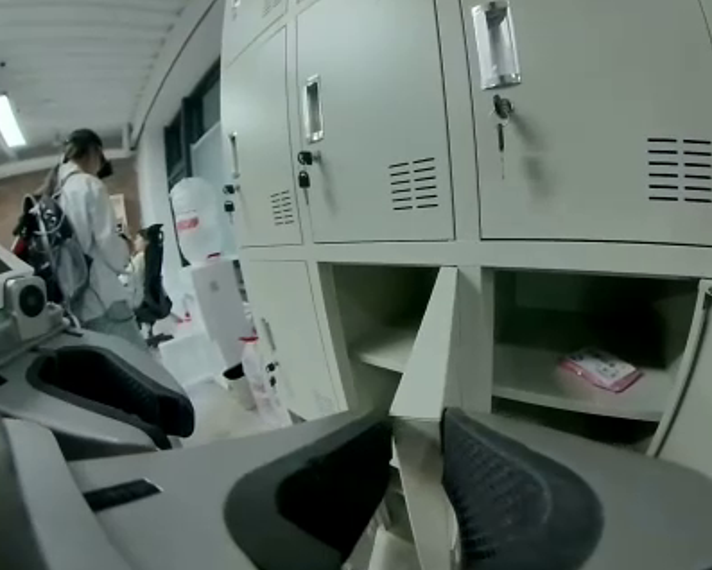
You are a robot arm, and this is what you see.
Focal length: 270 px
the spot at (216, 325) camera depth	69.1 inches
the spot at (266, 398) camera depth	57.1 inches
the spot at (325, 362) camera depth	23.6 inches
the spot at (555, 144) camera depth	8.3 inches
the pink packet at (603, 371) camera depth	13.0 inches
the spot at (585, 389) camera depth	12.9 inches
